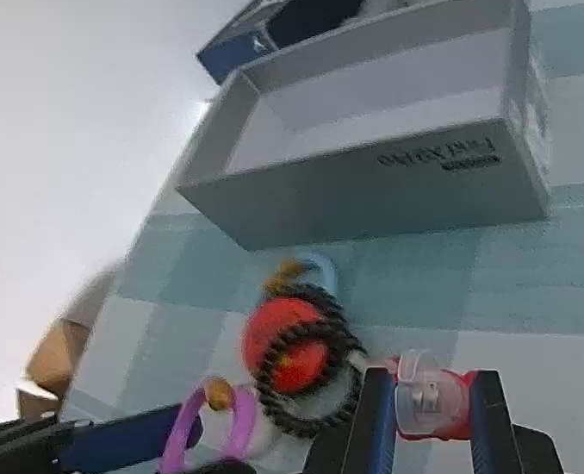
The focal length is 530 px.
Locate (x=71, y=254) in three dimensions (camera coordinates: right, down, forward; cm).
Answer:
(-46.9, 3.3, 104.9)

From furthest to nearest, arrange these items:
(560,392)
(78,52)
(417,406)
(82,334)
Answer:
(78,52)
(82,334)
(560,392)
(417,406)

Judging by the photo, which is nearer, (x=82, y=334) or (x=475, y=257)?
(x=475, y=257)

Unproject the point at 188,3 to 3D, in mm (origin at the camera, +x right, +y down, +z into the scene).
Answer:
(-276, -550, 1181)

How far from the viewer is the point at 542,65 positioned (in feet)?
0.821

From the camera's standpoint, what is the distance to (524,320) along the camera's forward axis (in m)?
0.189

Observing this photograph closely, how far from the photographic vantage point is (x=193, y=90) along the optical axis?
122.3cm

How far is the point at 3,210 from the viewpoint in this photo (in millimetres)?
945

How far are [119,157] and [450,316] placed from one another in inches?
40.31

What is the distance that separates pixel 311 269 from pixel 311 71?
12.0cm

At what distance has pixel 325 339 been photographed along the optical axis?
0.741 feet

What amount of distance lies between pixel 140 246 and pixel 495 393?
0.350 meters

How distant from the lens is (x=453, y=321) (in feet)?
0.688

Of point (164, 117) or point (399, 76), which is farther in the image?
point (164, 117)

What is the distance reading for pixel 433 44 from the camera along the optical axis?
0.263 meters

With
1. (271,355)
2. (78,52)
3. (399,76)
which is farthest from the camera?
(78,52)

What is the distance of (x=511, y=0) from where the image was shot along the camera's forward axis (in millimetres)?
221

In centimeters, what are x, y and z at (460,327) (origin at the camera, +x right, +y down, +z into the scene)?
(6.8, 3.7, 20.7)

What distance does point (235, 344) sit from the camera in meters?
0.285

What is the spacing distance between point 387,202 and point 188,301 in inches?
6.15

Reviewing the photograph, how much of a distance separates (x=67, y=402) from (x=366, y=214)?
0.269m

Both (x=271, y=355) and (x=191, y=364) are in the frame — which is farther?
(x=191, y=364)

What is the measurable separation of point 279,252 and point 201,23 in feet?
3.522
